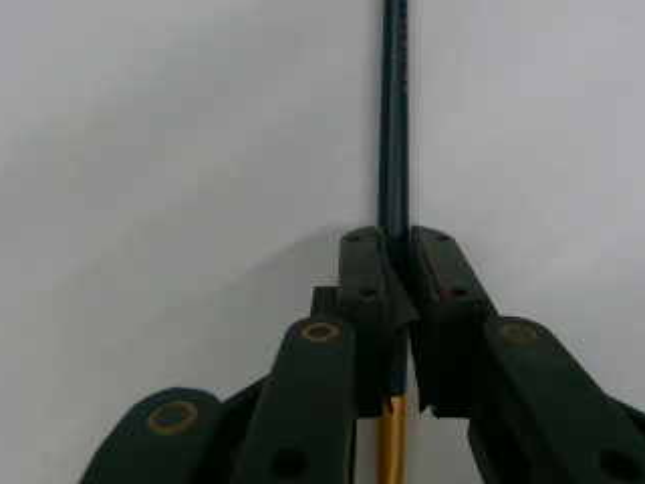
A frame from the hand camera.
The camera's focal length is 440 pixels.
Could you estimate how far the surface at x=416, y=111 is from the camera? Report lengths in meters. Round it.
0.11 meters

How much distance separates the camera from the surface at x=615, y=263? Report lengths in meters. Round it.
0.11 meters

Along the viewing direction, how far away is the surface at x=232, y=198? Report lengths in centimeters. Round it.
11 centimeters

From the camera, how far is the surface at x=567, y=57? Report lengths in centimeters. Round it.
10 centimeters

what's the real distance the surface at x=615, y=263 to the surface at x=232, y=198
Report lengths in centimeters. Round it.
10 centimeters

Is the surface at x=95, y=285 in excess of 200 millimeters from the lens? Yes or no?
No

